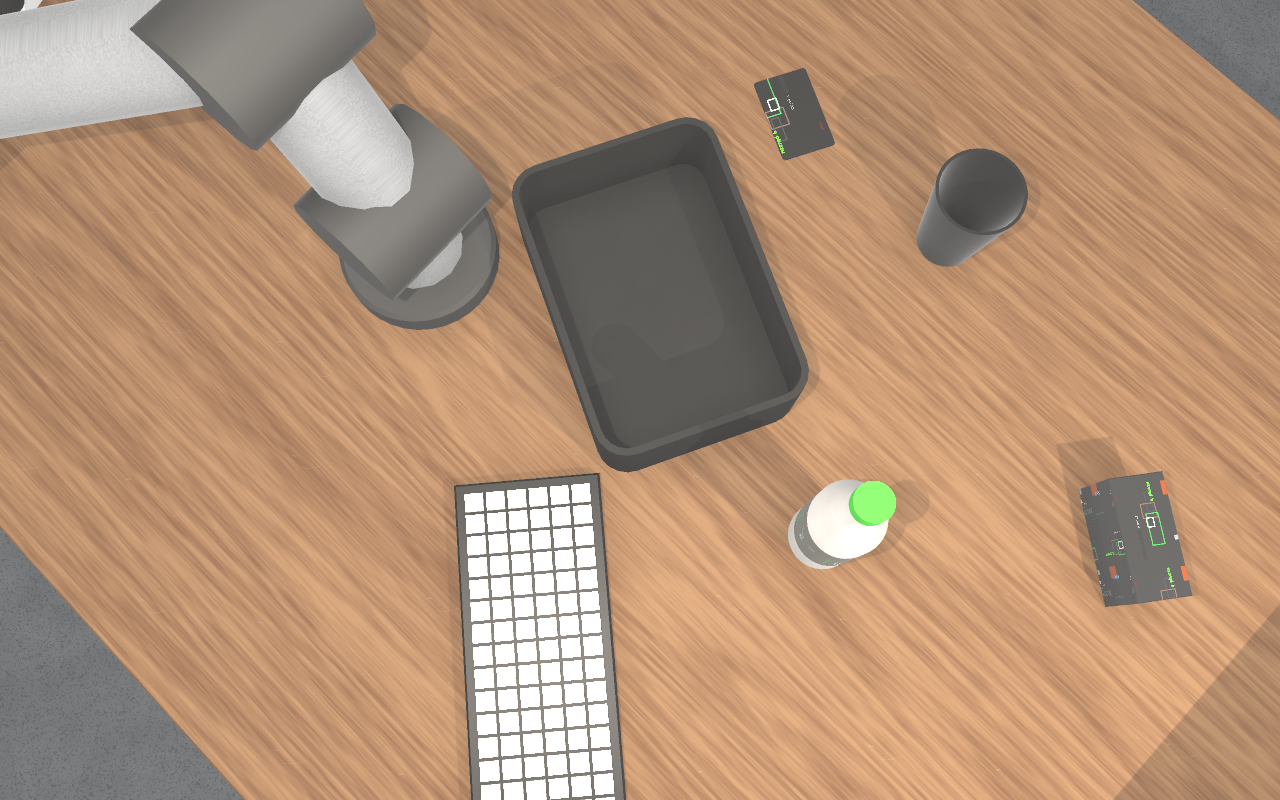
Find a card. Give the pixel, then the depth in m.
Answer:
(794,114), 1.109 m

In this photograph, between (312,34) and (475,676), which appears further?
(475,676)

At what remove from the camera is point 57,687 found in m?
1.84

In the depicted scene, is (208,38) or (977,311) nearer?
(208,38)

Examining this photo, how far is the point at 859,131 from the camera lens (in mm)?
1107

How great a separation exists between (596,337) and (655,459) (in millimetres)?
133

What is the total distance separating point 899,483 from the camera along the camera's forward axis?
103.2cm

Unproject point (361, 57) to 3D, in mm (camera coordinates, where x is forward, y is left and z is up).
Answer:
(1121, 274, 336)

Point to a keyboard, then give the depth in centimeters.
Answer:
(538, 641), 98.6 centimeters

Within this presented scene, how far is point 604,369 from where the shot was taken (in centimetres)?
105.1

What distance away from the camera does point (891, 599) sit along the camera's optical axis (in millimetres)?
1010

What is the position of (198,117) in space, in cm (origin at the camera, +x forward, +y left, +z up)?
(110.6, 42.8, 27.4)

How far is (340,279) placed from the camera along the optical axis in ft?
3.52

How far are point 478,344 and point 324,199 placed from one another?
0.22 meters

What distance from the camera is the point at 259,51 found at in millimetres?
742

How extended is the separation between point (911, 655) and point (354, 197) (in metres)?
0.61

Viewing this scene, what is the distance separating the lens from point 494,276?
3.490 ft

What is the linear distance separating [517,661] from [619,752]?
11.6 cm
